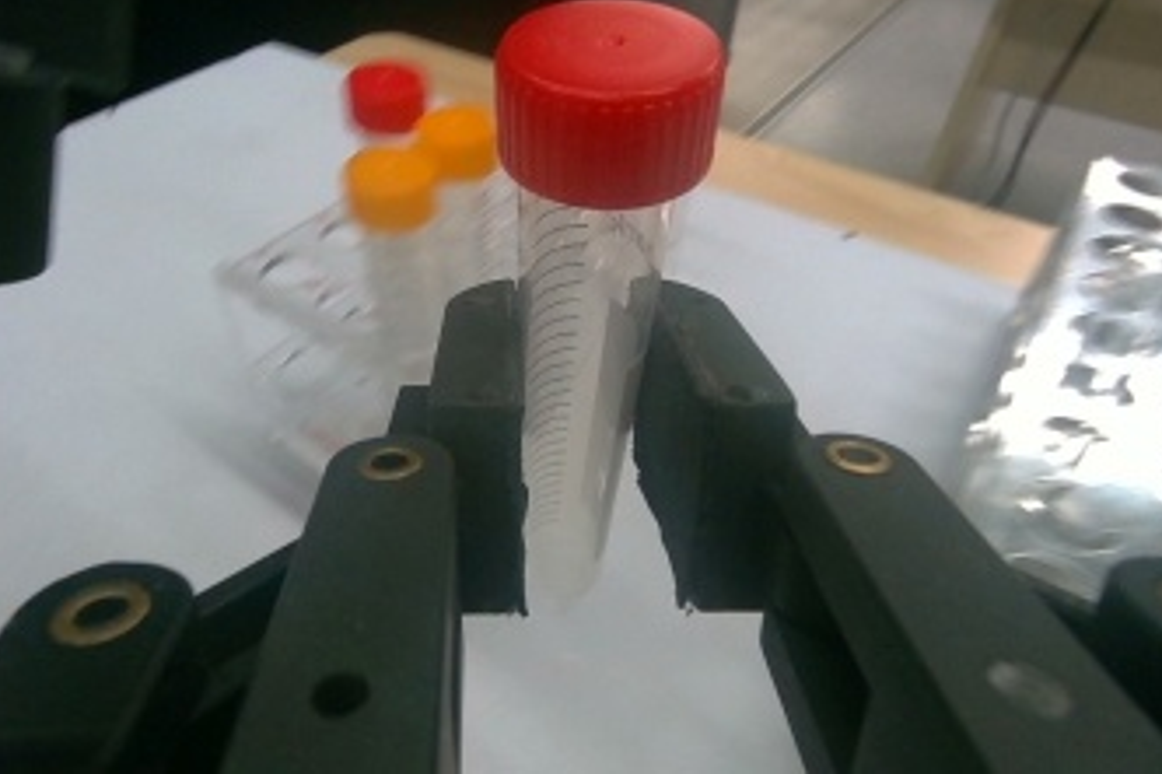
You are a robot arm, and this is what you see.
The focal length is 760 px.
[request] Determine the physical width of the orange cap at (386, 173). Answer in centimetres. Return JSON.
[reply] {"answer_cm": 1.9}
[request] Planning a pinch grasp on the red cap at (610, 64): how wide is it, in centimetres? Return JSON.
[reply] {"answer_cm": 1.9}
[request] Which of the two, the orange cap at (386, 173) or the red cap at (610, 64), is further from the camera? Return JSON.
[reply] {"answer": "orange cap"}
